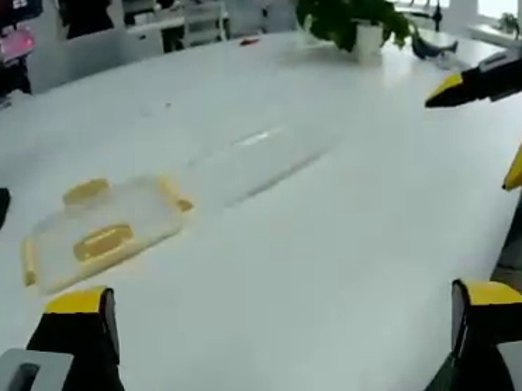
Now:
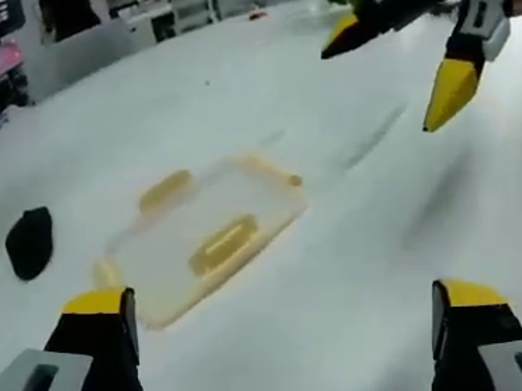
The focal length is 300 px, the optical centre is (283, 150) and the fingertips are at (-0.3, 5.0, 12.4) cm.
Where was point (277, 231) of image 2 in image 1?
[154, 242]
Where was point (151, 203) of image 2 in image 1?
[73, 199]
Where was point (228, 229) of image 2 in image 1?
[105, 231]
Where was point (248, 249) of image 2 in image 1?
[123, 250]
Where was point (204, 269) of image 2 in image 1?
[84, 256]
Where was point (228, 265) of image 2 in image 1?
[105, 258]
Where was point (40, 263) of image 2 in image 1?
out of view
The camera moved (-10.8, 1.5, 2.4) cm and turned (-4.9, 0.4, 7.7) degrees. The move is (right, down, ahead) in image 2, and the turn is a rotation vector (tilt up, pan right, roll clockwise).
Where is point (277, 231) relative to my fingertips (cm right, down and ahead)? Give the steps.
In image 1: (154, 242)
Lens distortion: too large to triangulate
Depth by eye ≈ 23.6 cm
Right of the camera = (x - centre x) · depth / focal length = (277 - 283) · 23.6 / 300 = -0.5 cm
Down from the camera = (y - centre y) · depth / focal length = (231 - 150) · 23.6 / 300 = 6.4 cm
Offset = (right, down, depth) - fingertips = (-0.5, 6.4, 23.6) - (-0.3, 5.0, 12.4) = (-0.2, 1.4, 11.2) cm
Is that point where the fingertips would close? no
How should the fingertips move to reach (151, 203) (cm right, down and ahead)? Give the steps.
In image 1: (73, 199)
Lens distortion: too large to triangulate
Depth by eye ≈ 25.0 cm
Right of the camera ≈ -11.9 cm
Down from the camera ≈ 4.8 cm
Offset = (right, down, depth) - fingertips = (-11.9, 4.8, 25.0) - (-0.3, 5.0, 12.4) = (-11.6, -0.2, 12.6) cm
Is that point where the fingertips would close? no
